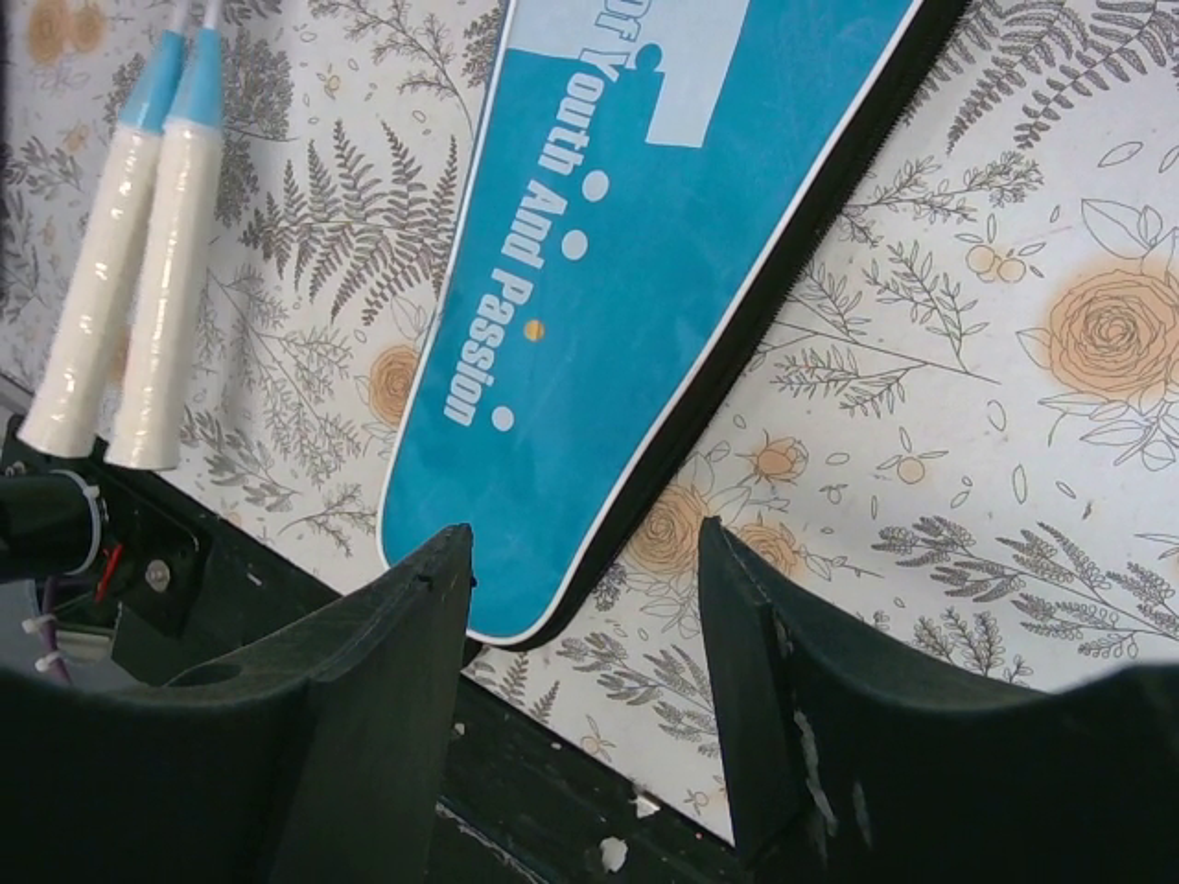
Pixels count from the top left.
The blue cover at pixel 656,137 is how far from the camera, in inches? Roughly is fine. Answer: 11
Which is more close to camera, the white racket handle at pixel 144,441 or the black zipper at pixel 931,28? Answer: black zipper
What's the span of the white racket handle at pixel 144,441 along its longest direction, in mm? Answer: 163
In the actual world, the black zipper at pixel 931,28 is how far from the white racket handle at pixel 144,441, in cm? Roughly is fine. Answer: 36
